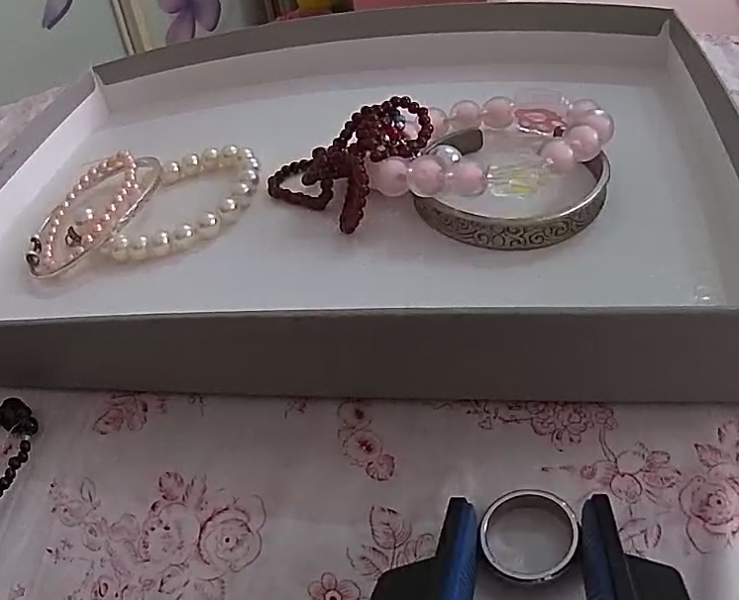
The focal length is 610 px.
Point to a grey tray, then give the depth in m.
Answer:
(333, 353), 0.140 m

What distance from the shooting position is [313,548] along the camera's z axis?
0.130 metres

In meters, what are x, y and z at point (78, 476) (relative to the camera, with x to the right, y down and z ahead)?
(-0.088, 0.047, 0.160)

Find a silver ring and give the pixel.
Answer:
(531, 534)

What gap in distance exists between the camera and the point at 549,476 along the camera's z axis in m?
0.130

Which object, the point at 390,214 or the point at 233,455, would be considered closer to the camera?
the point at 233,455

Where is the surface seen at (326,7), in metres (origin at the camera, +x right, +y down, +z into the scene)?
(-0.201, -1.014, 1.972)

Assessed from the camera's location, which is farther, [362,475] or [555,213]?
[555,213]

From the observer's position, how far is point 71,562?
14.0cm

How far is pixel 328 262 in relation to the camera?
0.198m

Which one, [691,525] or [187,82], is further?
[187,82]

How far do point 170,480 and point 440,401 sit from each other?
0.075 meters

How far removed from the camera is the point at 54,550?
14.4 cm

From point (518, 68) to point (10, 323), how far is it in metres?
0.239

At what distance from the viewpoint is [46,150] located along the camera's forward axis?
30.4cm

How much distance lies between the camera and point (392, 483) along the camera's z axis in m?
0.137

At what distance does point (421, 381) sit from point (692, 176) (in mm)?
131

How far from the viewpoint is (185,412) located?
0.167m

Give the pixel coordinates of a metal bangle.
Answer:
(520, 230)

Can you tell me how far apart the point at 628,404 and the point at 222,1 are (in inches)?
83.28
